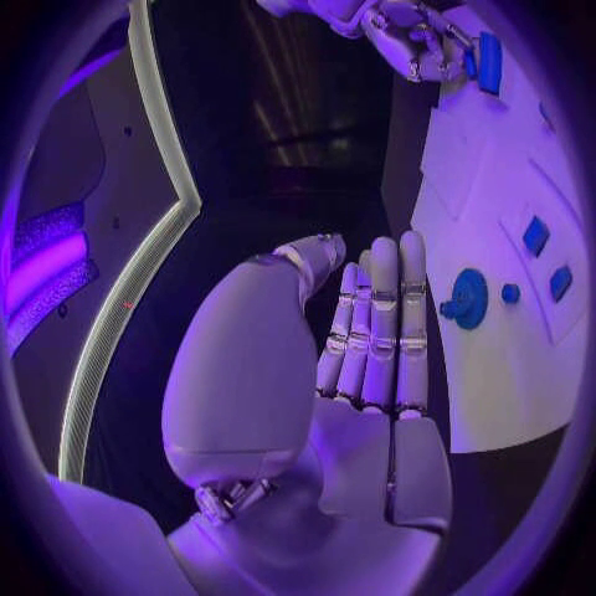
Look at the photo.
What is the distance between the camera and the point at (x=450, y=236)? 19.6 cm
